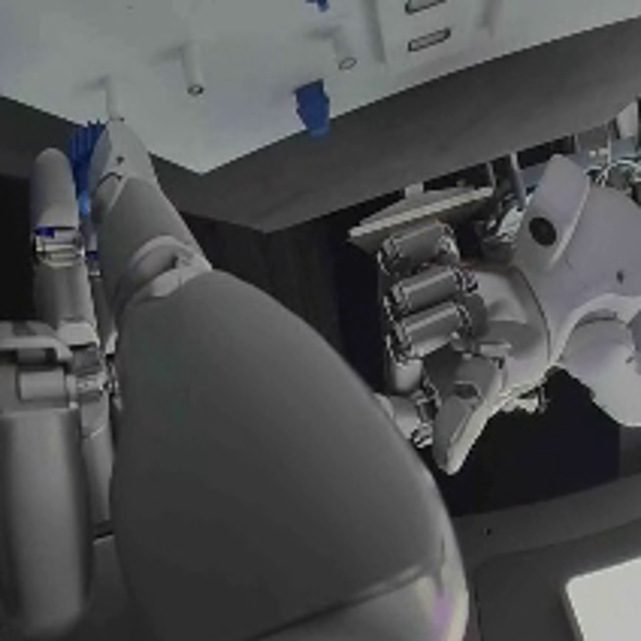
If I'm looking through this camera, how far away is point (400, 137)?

40.6cm

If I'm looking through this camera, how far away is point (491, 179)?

167.8cm

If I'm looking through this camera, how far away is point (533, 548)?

251.5cm

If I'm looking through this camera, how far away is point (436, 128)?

40.5cm

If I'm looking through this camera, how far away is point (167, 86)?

18.5cm

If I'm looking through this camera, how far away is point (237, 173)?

37.0cm

